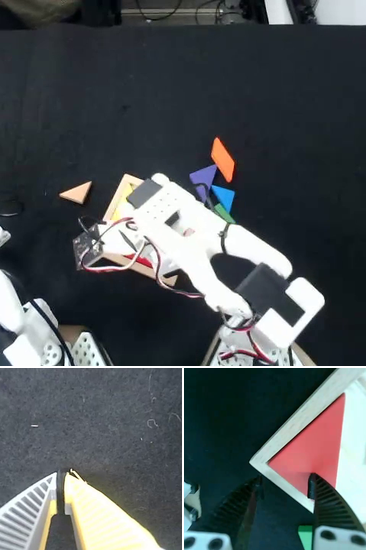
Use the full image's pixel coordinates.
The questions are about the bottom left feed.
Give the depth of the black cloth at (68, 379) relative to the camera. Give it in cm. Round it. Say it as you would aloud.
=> twelve centimetres
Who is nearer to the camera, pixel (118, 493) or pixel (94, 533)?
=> pixel (94, 533)
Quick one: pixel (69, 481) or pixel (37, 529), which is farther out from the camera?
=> pixel (69, 481)
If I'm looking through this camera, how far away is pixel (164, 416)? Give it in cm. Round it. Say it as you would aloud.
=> twelve centimetres
